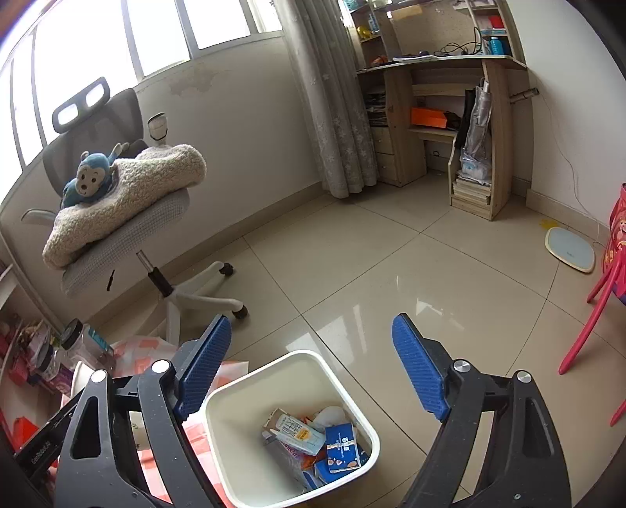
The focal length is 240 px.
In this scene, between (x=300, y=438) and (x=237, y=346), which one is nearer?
(x=300, y=438)

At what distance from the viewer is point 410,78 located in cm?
104.6

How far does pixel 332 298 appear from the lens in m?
0.817

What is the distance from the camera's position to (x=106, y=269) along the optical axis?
43.1 cm

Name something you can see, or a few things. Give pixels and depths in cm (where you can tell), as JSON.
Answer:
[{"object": "blue biscuit box", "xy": [342, 449], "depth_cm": 34.1}, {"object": "pink chair", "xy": [603, 305]}, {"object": "scale", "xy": [569, 254]}, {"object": "office chair", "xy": [134, 233], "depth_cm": 46.4}]

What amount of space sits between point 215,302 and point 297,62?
115.2cm

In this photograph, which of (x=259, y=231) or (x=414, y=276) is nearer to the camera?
(x=414, y=276)

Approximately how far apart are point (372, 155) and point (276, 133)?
56.2 cm

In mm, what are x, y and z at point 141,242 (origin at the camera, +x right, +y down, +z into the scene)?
(-424, -33, 488)

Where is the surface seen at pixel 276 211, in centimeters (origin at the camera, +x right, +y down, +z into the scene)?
(-22.2, -26.5, 143.0)

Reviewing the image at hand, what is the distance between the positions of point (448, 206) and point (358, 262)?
0.583 m

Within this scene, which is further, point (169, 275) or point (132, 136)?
point (169, 275)

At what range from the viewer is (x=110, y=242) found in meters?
0.434

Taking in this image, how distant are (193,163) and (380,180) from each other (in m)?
1.171

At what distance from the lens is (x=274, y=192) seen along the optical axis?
139.6 cm

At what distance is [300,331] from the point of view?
74.2cm

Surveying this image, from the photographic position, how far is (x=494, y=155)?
68.8 cm

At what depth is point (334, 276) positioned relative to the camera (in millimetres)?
902
